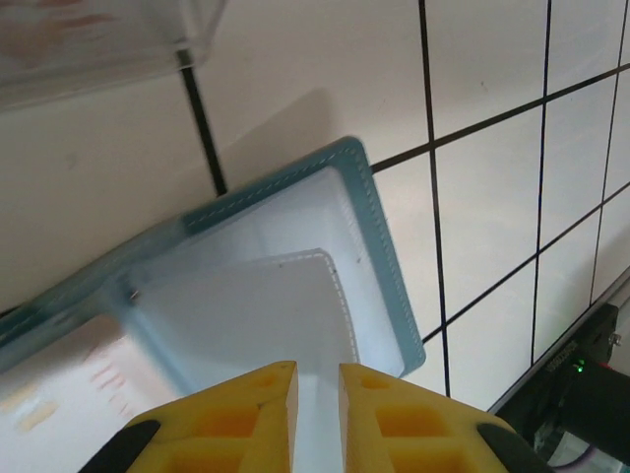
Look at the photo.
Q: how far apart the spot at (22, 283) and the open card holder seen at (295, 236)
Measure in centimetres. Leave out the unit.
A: 8.1
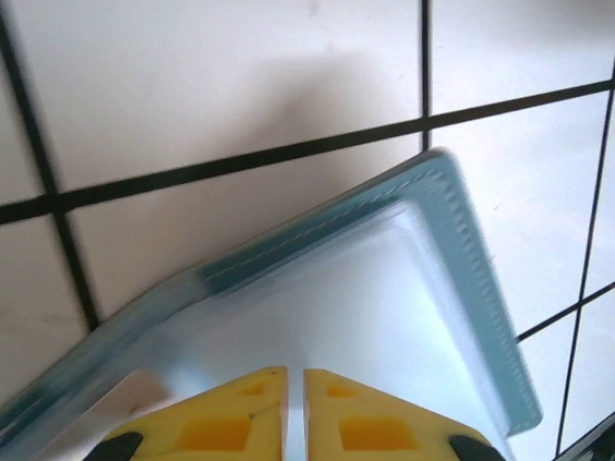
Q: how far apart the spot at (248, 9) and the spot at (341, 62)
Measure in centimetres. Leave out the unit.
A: 2.7
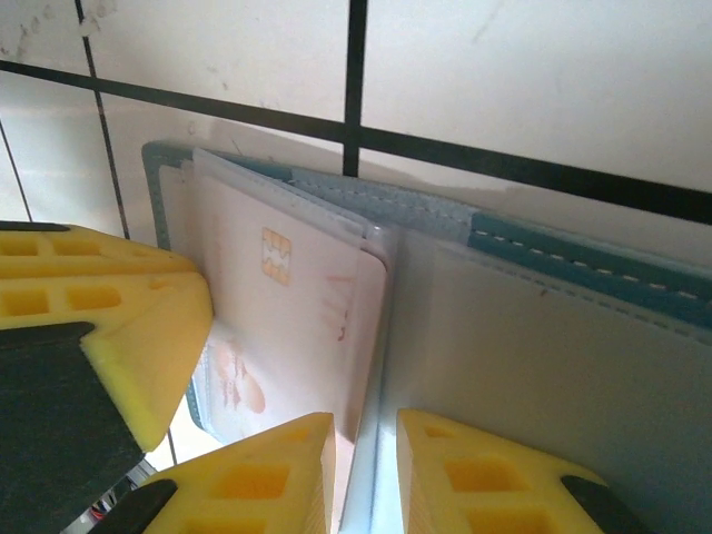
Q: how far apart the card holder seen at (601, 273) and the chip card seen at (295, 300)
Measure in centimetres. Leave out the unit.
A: 6.1
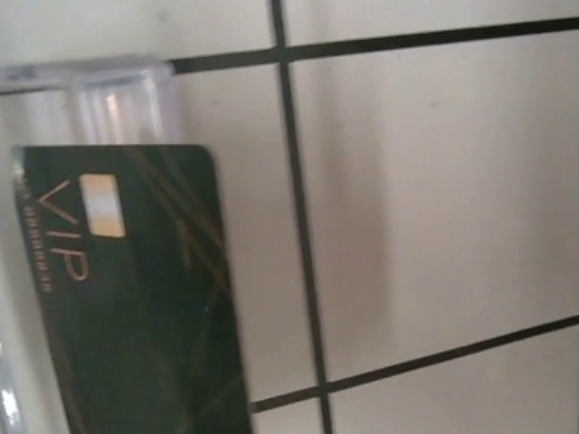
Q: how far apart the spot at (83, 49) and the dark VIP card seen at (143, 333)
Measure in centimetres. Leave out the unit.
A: 7.7
